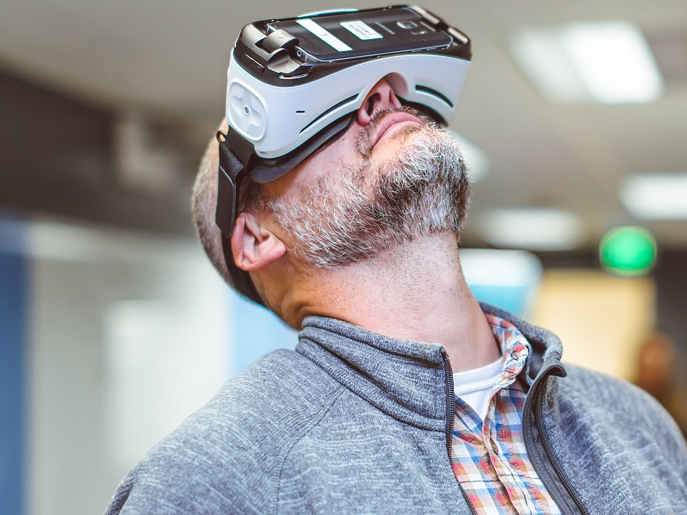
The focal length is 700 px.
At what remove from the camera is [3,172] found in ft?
6.89

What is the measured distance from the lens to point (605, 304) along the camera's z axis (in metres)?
7.91

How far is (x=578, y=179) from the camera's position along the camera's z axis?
461 cm

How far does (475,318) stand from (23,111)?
6.01 ft

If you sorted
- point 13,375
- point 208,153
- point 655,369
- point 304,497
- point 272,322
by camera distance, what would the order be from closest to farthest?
point 304,497 → point 208,153 → point 13,375 → point 272,322 → point 655,369

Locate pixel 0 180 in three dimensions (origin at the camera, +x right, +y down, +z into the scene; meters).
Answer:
(-1.01, -0.23, 2.08)

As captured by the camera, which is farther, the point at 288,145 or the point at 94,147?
the point at 94,147

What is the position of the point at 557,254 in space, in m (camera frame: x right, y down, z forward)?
(2.47, -0.04, 8.10)

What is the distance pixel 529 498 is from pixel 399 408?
0.19 meters

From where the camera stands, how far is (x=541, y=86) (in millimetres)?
2837

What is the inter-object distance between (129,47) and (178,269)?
121 cm

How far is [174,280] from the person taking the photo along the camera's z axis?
3110 millimetres

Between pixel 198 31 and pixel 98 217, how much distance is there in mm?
878

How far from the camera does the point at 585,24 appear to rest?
2.21 meters

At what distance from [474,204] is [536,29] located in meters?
3.20

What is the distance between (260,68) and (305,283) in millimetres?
301

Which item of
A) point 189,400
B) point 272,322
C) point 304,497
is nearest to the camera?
point 304,497

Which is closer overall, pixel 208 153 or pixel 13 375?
pixel 208 153

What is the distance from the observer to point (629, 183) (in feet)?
15.3

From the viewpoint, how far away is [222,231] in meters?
1.03

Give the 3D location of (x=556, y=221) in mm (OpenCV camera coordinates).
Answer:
(1916, -321, 6290)

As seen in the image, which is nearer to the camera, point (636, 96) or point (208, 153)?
point (208, 153)

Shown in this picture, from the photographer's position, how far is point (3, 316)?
1937 mm
